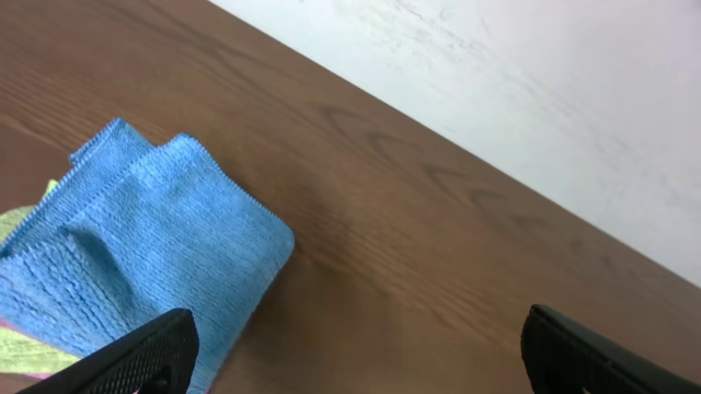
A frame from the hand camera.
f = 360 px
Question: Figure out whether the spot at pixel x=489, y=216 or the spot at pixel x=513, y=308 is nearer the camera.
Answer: spot at pixel x=513, y=308

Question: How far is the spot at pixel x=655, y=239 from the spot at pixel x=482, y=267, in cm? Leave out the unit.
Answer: 49.3

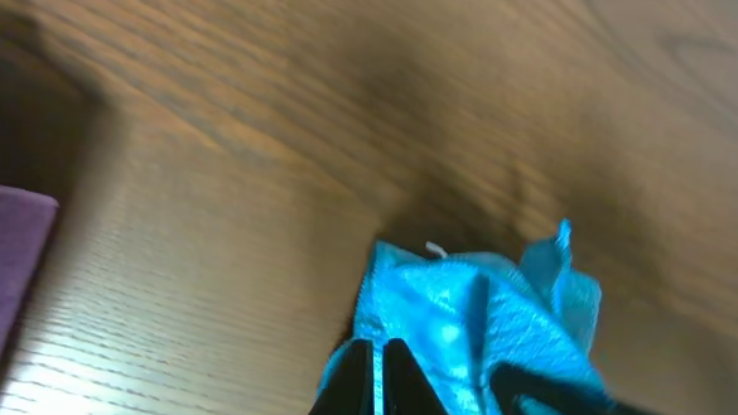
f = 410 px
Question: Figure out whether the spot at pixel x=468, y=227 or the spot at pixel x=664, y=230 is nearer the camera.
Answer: spot at pixel x=468, y=227

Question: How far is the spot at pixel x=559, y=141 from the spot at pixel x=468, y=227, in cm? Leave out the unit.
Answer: 10.9

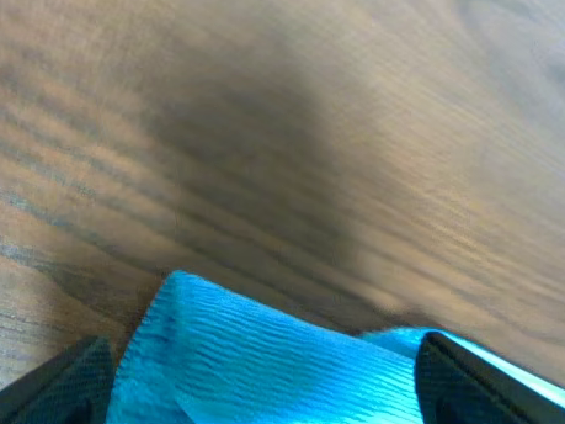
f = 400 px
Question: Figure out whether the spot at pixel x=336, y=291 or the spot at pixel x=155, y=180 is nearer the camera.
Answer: spot at pixel x=155, y=180

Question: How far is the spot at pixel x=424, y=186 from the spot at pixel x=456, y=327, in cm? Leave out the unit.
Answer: 7.4

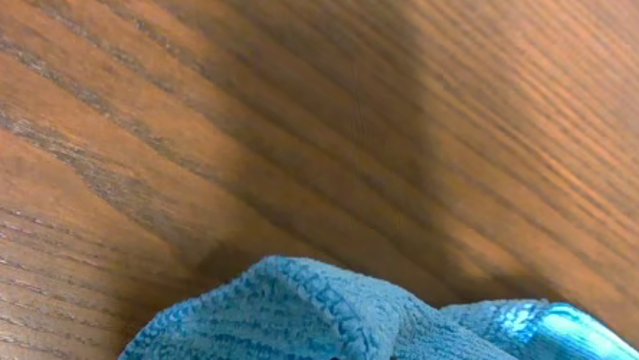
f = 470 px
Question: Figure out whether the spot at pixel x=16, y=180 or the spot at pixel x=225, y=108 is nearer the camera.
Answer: spot at pixel x=16, y=180

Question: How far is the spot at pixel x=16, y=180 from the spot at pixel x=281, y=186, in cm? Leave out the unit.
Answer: 6.4

